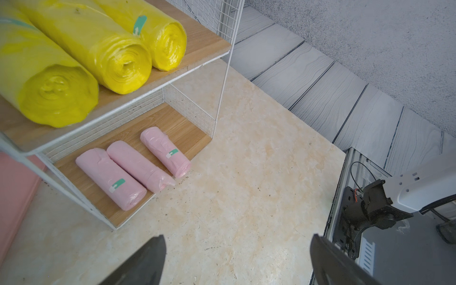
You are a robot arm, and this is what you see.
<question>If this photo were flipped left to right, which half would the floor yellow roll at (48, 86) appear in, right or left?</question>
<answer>right</answer>
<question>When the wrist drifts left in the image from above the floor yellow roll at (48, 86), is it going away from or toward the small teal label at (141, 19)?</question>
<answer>away from</answer>
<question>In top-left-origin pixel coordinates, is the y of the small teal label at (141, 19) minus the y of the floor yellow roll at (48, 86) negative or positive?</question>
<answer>negative</answer>
